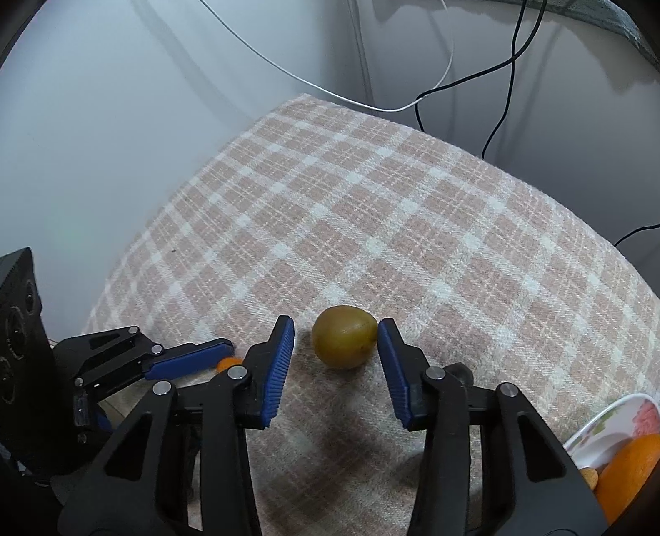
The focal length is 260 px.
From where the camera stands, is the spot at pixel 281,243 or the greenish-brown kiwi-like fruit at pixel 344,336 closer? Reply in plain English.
The closer one is the greenish-brown kiwi-like fruit at pixel 344,336.
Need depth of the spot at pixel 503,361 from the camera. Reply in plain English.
11.0 cm.
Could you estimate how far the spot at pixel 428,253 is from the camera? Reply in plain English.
I'd say 14.7 cm.
